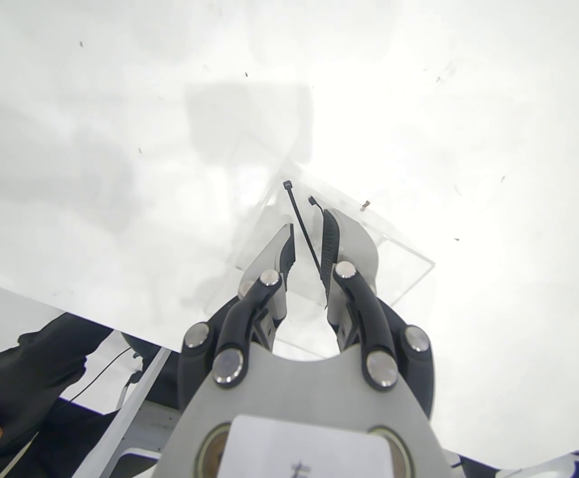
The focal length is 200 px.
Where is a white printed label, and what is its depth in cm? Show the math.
Location: (262, 447)
Endpoints: (225, 446), (388, 446)
Size in pixels = 388 - 225 = 163 px
True size ~ 3.6 cm
Depth = focal length * true size / size in pixels = 200 * 3.6 / 163 = 4.4 cm
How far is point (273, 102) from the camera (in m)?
0.11
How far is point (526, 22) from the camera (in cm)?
9.8
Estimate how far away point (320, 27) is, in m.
0.10
